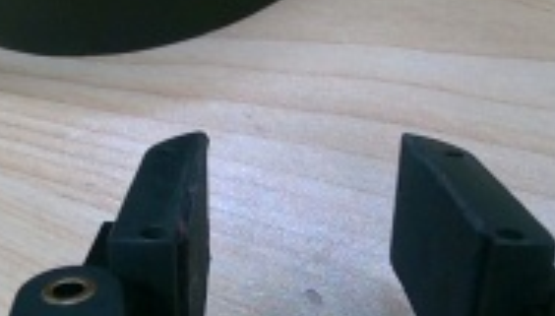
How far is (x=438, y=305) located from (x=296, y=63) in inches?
3.24

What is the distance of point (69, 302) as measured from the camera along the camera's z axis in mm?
67

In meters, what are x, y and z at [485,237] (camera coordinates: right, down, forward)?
(0.023, 0.009, 0.073)

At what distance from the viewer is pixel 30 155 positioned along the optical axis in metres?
0.146

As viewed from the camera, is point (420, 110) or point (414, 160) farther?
point (420, 110)

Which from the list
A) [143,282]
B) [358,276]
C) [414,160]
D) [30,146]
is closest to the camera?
[143,282]

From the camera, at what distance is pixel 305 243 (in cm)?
12.8

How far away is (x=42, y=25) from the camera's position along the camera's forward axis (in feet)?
0.498

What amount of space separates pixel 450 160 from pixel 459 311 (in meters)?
0.023

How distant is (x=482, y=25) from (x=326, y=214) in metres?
0.062

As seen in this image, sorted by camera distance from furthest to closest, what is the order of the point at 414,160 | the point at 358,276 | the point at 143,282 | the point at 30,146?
the point at 30,146, the point at 358,276, the point at 414,160, the point at 143,282

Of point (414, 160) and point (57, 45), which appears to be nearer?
point (414, 160)

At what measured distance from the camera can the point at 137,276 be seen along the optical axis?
0.238ft

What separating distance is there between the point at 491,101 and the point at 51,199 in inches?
3.88

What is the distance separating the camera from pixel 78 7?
0.145 metres

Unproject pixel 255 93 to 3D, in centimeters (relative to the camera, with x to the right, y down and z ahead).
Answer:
(-0.5, -1.5, 15.0)

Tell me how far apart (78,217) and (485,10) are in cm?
10.6

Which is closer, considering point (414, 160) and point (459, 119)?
point (414, 160)

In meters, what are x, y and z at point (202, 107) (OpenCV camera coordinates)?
(-0.018, -0.012, 0.149)

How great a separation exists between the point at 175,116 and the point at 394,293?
2.51 inches

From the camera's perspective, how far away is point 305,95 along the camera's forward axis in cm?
14.8

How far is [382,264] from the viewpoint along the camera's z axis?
12.4cm

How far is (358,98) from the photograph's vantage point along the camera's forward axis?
0.146 meters
